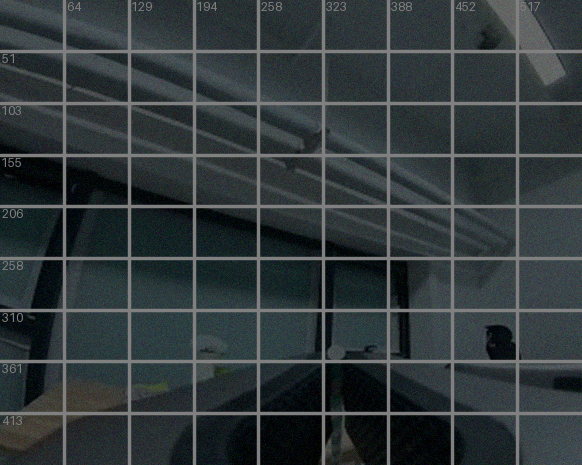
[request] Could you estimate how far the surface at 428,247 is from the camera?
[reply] Roughly 2.35 m
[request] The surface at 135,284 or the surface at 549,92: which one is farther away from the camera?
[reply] The surface at 549,92
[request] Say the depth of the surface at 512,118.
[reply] Roughly 2.34 m
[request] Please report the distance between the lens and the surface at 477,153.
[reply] Roughly 2.97 m
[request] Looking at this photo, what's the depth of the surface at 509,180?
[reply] Roughly 2.61 m
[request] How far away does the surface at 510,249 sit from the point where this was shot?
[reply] Roughly 2.43 m
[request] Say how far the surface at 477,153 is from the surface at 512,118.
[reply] Roughly 0.68 m
